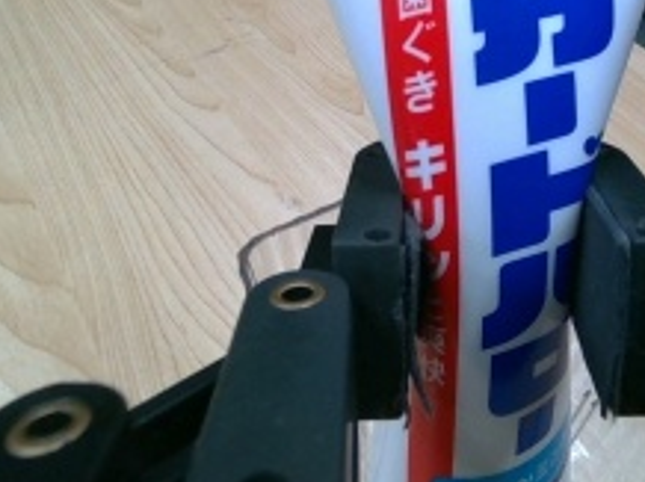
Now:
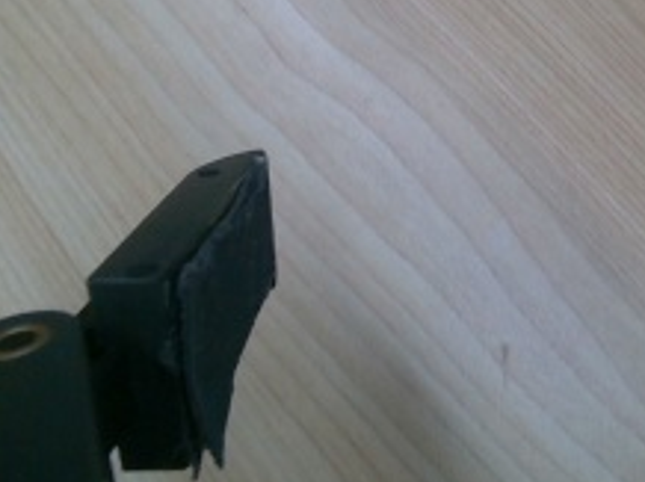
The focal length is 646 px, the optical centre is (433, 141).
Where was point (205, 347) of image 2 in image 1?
on the gripper
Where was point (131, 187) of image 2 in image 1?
out of view
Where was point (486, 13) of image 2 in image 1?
out of view
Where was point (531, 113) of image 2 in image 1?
out of view
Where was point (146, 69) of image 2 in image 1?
out of view
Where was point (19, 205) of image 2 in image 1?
out of view
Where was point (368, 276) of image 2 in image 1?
out of view
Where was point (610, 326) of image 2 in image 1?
out of view
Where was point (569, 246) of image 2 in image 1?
out of view
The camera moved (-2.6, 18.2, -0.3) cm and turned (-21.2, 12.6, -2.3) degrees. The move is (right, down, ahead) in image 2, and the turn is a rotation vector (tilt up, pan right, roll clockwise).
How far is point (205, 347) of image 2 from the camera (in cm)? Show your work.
Match in image 1: it moves with the camera, so can't triangulate
Depth by eye: about 7.0 cm
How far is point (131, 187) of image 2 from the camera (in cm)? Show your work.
Match in image 1: out of view, so can't triangulate
Depth by eye: about 15.4 cm
